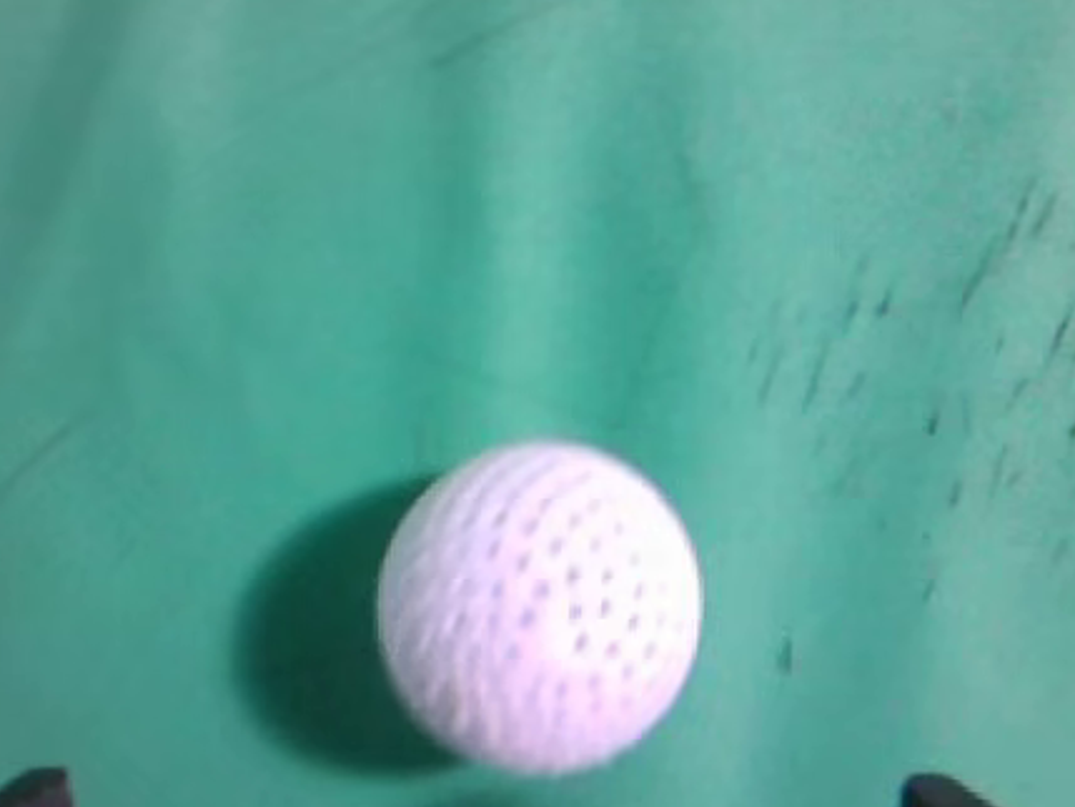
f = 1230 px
Query: Quick check: width of the white dimpled ball at (540, 600), in millimetres? Digits only.
Result: 39
Query: What's the range from the camera to the white dimpled ball at (540, 600), in millimetres? Digits only.
Result: 138
